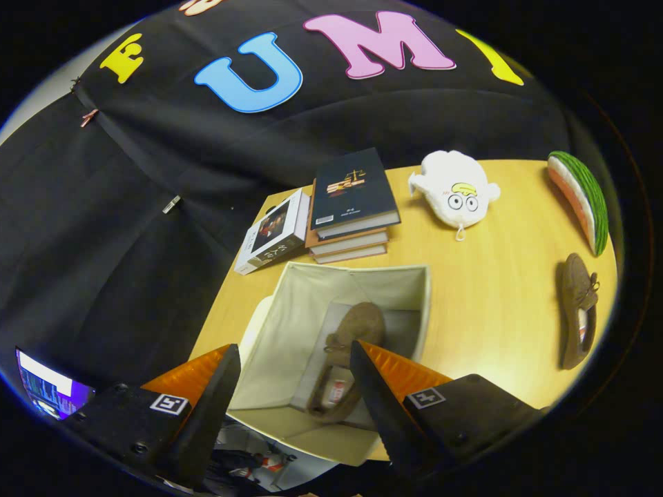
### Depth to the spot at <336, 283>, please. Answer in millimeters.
Roughly 331 millimeters.

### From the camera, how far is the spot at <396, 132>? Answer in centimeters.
Roughly 59.5 centimeters.

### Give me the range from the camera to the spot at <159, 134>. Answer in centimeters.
Roughly 58.8 centimeters.

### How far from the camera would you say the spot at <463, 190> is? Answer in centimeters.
Roughly 36.4 centimeters.

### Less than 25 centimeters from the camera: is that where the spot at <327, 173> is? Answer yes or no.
No.

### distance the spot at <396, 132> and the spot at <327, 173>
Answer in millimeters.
Roughly 296 millimeters.

